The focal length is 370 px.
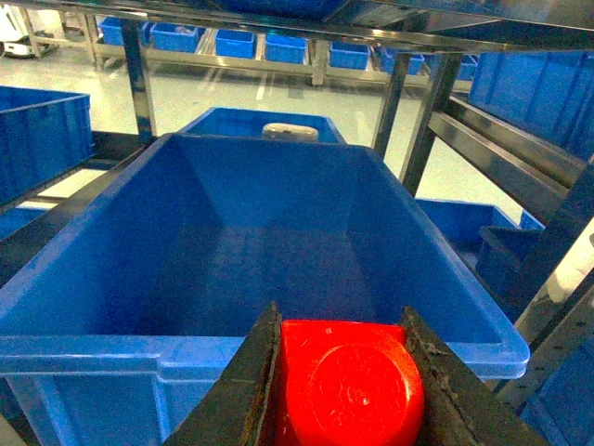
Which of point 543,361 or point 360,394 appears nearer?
point 360,394

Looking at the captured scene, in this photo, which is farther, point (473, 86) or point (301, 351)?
point (473, 86)

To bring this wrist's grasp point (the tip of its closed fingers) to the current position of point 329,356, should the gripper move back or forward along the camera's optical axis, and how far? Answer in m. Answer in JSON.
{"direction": "back", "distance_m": 0.024}

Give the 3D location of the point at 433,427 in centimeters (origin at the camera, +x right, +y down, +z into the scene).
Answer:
(2.5, 3.8, 7.0)

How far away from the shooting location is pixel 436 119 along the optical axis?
37.42 inches

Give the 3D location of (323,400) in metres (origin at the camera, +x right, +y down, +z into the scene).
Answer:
(0.004, 0.032, 0.070)

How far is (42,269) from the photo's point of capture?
0.27 metres

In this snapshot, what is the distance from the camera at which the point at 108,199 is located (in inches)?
14.78

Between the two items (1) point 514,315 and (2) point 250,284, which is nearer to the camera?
(1) point 514,315

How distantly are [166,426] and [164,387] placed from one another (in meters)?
0.04

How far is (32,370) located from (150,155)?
0.36 metres

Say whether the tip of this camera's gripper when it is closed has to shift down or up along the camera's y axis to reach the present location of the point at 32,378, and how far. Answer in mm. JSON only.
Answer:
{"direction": "down", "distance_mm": 63}

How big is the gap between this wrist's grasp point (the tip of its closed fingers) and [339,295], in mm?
463

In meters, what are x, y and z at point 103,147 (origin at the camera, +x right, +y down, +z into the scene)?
(-0.575, -0.239, 1.059)

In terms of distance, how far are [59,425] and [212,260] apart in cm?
37.4

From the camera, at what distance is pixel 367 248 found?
0.59m

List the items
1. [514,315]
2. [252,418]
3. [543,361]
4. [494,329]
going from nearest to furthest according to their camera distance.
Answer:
[252,418] → [494,329] → [514,315] → [543,361]

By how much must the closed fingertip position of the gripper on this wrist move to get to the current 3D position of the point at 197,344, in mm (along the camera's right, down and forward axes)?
(-72, 44, 116)

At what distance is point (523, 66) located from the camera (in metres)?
0.84

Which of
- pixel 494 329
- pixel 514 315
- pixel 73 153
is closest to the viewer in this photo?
pixel 494 329

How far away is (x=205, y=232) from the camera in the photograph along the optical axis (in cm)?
66.8

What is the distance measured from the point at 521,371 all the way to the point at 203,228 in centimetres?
55.9

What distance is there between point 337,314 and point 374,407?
0.46 meters

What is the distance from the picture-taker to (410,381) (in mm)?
73

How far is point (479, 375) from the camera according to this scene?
0.23 meters

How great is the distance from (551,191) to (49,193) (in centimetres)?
102.5

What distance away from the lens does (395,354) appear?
0.08m
